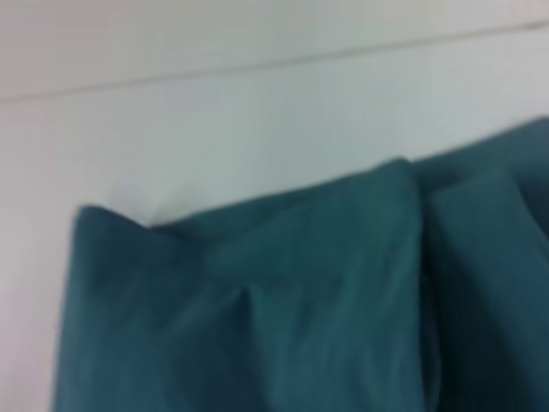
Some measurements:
1. What's the z-distance of the spot at pixel (20,246) from the camera? A rough figure will do. Say it as you would aloud.
Sixteen inches.
2. Which is farther out, the spot at pixel (150,223) or the spot at pixel (6,136)?
The spot at pixel (6,136).
3. How far back from the lens is the spot at pixel (54,228)? A rough figure will do. Say it as you would aloud.
Fifteen inches.
4. What's the distance from my viewpoint to the spot at pixel (32,332)? A rough figure will do. Say it as you would aloud.
Fourteen inches.
